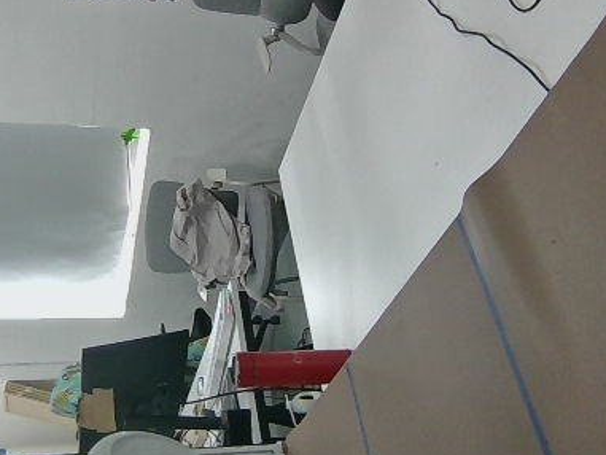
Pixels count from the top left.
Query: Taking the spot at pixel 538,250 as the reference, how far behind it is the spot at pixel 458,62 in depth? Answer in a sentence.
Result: Relative to the spot at pixel 538,250, the spot at pixel 458,62 is further back by 13.0 in.
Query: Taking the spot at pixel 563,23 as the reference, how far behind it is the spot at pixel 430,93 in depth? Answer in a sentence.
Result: Relative to the spot at pixel 563,23, the spot at pixel 430,93 is further back by 11.3 in.
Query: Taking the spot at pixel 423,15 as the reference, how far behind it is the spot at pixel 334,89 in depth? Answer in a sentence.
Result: Relative to the spot at pixel 423,15, the spot at pixel 334,89 is further back by 14.0 in.
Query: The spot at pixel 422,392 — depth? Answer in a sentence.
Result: The image puts the spot at pixel 422,392 at a depth of 37.0 in.
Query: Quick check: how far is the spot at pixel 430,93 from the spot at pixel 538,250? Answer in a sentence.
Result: The real-world distance between the spot at pixel 430,93 and the spot at pixel 538,250 is approximately 18.5 in.
